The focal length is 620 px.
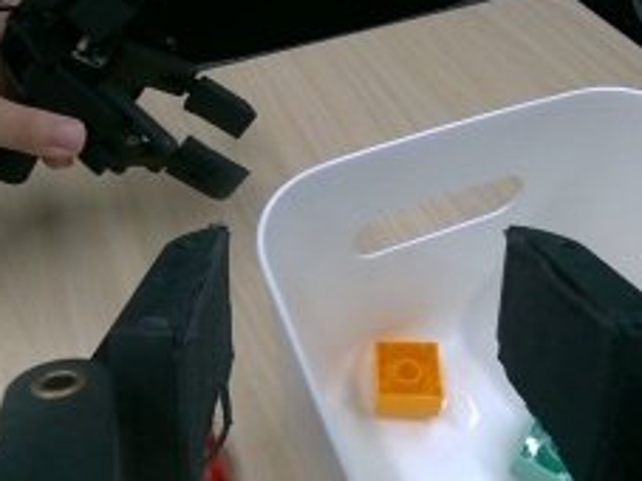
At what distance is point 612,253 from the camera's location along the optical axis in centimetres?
28.5

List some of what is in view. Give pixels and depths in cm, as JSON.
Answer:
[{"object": "bin", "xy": [620, 106], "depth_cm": 24.6}, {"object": "orange brick", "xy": [408, 377], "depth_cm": 30.2}]

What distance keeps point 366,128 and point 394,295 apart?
0.19 metres

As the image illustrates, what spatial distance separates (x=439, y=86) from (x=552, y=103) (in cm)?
25.6

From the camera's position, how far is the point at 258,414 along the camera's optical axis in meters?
0.31

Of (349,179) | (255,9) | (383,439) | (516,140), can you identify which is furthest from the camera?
(255,9)

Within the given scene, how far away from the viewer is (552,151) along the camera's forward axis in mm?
261

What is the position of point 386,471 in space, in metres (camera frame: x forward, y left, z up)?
(0.290, -0.030, -0.108)

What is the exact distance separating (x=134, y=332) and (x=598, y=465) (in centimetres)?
5.7

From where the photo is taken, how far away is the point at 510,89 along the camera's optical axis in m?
0.48

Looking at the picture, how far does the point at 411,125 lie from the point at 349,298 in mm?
214

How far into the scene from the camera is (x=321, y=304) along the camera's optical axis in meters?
0.27

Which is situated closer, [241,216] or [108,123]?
[108,123]

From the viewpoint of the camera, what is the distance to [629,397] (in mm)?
71

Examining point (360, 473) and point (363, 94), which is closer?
point (360, 473)

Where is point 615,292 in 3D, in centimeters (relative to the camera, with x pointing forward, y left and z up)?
(7.8, -3.7, -0.7)

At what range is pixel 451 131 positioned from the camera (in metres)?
0.23

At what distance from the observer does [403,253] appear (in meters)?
0.27
